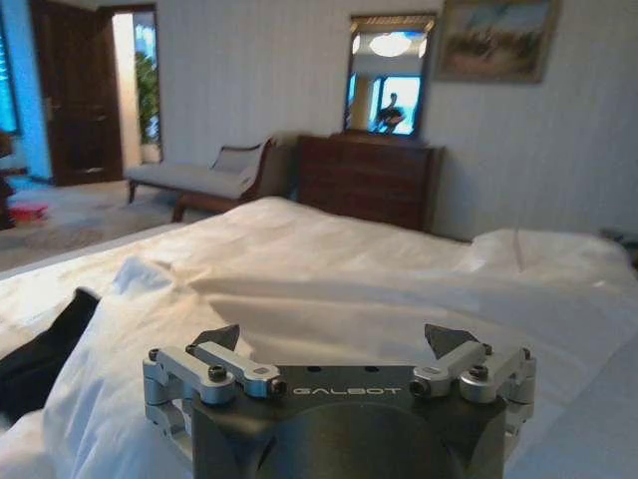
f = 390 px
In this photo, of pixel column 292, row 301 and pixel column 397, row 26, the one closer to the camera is pixel column 292, row 301.
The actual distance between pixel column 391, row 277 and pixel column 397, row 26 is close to 3.28 metres.
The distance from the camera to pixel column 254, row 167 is 3.50 metres.
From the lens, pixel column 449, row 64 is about 3.14 metres away.
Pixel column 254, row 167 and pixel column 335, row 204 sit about 0.80 metres from each other.
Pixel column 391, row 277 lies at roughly 0.56 metres from the camera.
